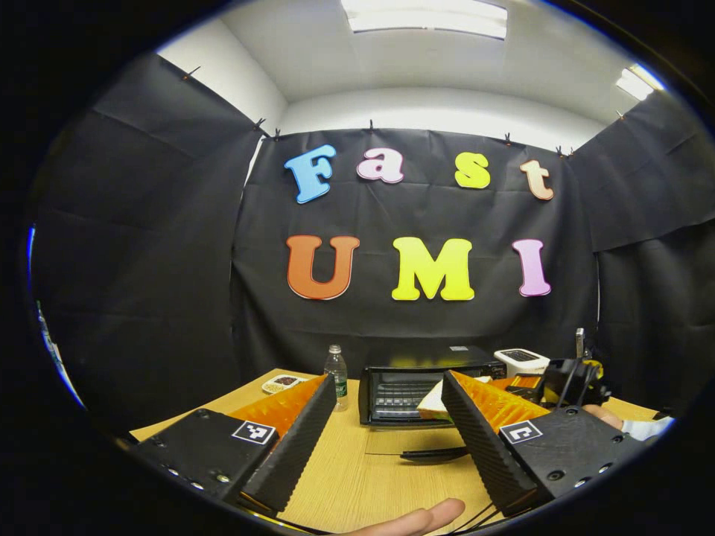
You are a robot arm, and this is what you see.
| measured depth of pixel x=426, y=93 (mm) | 1165 |
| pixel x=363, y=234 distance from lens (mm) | 970 |
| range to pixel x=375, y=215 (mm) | 983 |
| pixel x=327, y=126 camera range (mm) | 1154 |
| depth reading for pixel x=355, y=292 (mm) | 921 |
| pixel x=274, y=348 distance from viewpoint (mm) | 907 |
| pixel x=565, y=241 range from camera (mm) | 776 |
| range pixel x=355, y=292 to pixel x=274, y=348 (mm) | 441 |
